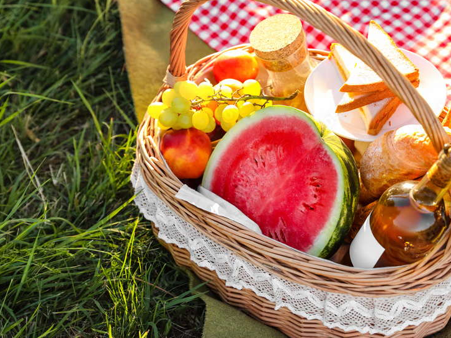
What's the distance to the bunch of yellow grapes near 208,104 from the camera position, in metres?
0.822

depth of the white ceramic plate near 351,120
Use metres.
0.841

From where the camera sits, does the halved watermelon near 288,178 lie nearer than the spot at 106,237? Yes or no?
Yes

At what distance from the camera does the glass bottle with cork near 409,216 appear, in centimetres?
64.0

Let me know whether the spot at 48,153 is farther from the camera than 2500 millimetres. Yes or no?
No

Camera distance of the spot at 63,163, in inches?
40.1

